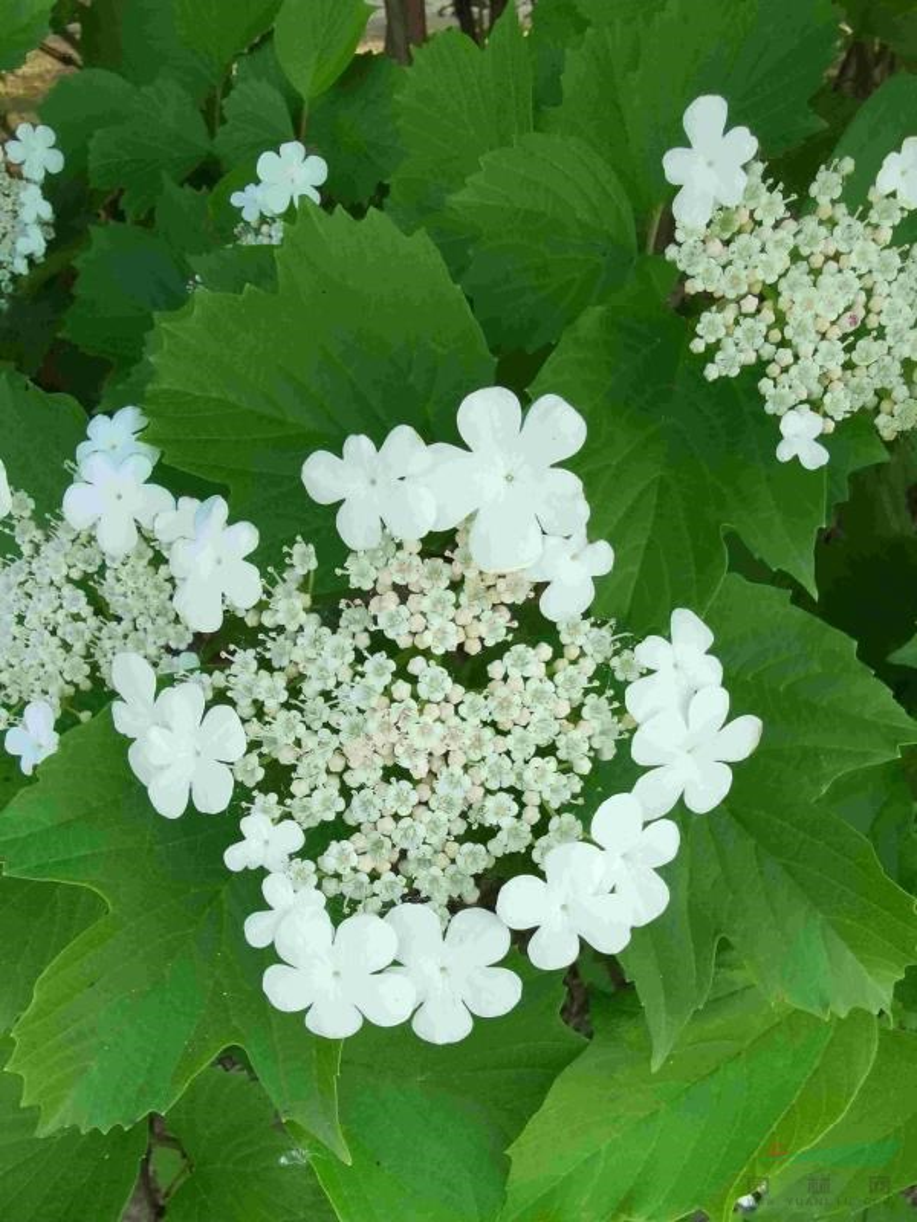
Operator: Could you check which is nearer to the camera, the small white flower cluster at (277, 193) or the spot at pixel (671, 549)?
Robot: The spot at pixel (671, 549).
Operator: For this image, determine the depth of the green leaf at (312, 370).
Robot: ~312 millimeters.
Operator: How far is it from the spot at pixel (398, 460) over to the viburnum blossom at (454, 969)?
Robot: ~78 millimeters.
